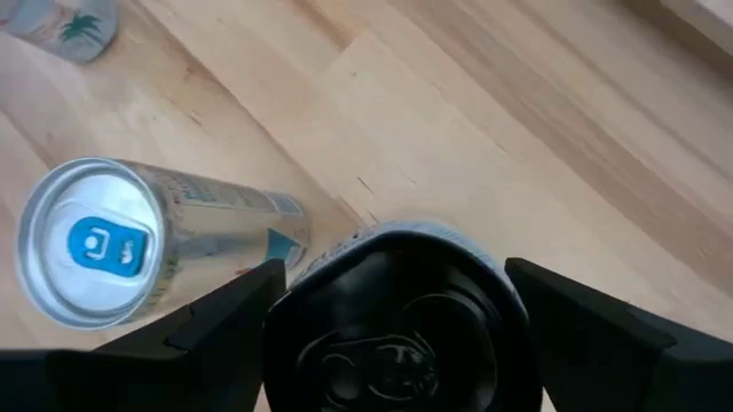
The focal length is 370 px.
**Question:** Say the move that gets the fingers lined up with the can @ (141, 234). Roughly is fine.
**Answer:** 8 cm to the left, 1 cm up.

